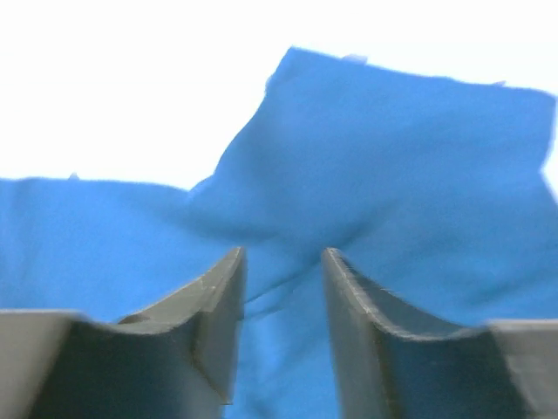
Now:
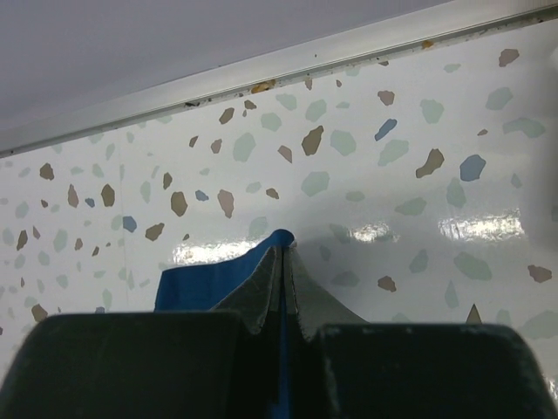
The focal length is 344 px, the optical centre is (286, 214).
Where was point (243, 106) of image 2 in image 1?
out of view
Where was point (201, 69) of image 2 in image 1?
out of view
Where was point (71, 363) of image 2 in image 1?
on the gripper
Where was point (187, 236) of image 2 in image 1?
out of view
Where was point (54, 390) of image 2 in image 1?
on the gripper
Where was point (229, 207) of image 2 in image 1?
out of view
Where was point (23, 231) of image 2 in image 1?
out of view
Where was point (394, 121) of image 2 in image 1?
out of view
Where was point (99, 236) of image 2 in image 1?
out of view
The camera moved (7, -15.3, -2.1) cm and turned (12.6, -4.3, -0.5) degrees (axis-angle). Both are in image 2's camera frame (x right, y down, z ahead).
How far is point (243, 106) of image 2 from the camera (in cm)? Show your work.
Same point in image 1: out of view, so can't triangulate
Depth ≈ 24.0 cm
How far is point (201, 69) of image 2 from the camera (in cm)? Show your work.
Same point in image 1: out of view, so can't triangulate
Depth ≈ 24.6 cm
